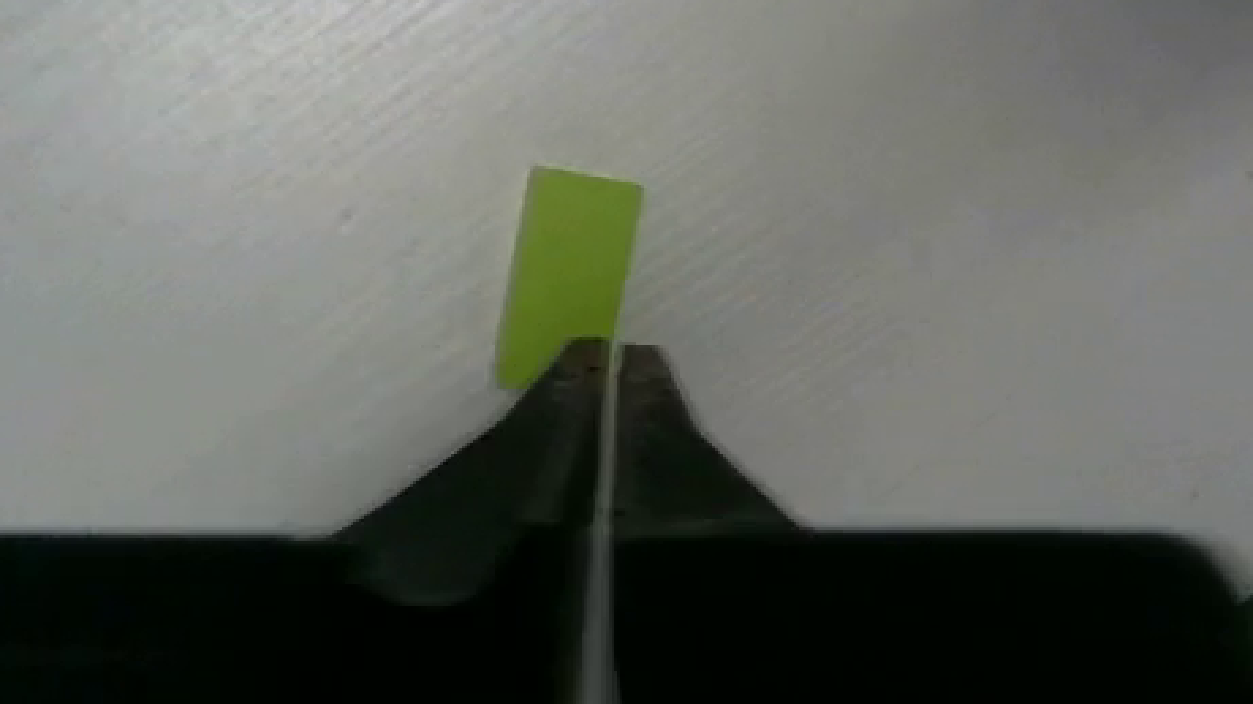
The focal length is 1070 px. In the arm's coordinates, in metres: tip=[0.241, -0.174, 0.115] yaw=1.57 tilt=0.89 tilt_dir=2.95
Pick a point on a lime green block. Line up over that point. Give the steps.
Lime green block: at (580, 221)
Where the gripper would land: (532, 312)
Offset right in the picture ~ 0.010 m
Offset up in the picture ~ 0.021 m
Picture right, in the arm's axes = (cos(yaw), sin(yaw)) = (cos(1.57), sin(1.57)) = (0.001, 1.000)
Picture up, in the arm's axes = (-sin(yaw), cos(yaw)) = (-1.000, 0.001)
Move = offset right * picture right + offset up * picture up = 0.010 * (0.001, 1.000) + 0.021 * (-1.000, 0.001) = (-0.021, 0.010) m
New position = tip + move = (0.241, -0.174) + (-0.021, 0.010) = (0.220, -0.164) m
Distance to move = sqrt((-0.021)**2 + 0.010**2) = 0.023 m
Lined up to begin with (within 0.02 m)? 0.023 >= 0.02, so no
